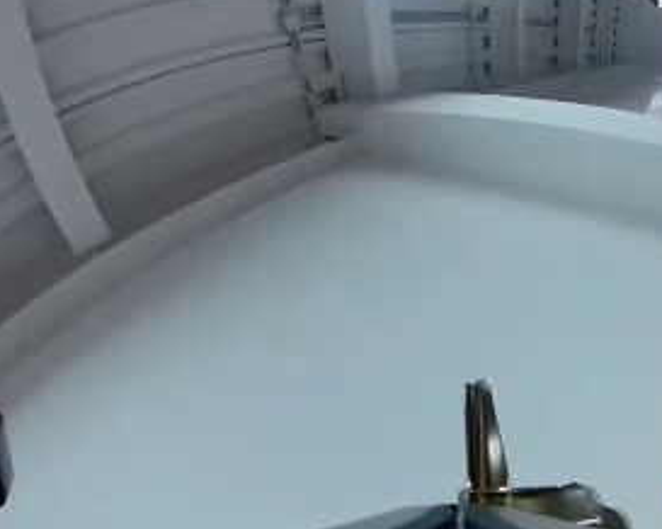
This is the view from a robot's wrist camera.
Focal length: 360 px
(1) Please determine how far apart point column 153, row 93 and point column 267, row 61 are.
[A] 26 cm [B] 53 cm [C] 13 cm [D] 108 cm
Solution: [B] 53 cm
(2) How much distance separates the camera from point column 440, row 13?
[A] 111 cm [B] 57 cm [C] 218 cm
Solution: [C] 218 cm
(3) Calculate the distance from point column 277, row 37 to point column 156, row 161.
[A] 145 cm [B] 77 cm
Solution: [B] 77 cm
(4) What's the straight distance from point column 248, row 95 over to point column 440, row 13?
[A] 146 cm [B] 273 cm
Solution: [A] 146 cm
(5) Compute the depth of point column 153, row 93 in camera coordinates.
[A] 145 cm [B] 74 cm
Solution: [A] 145 cm
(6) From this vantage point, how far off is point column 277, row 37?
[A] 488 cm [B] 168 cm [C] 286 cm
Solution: [B] 168 cm
